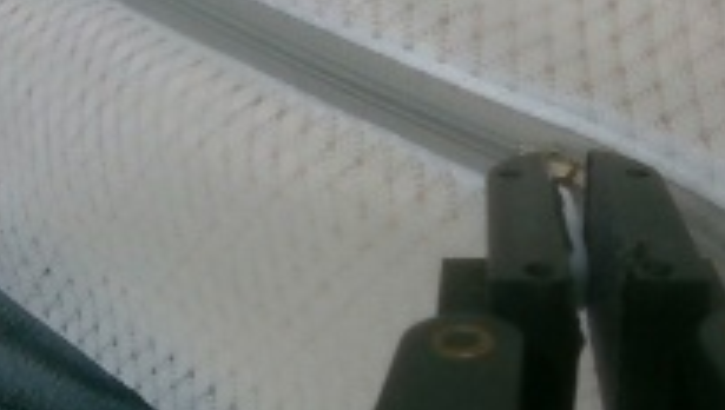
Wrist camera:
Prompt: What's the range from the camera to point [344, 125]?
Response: about 0.176 m

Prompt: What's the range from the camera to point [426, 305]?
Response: about 0.162 m

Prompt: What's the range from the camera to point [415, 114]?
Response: about 0.169 m

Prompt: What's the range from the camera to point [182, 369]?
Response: about 0.194 m

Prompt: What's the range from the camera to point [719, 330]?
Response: about 0.067 m

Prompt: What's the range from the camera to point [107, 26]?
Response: about 0.216 m

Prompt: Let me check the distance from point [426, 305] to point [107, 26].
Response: about 0.118 m

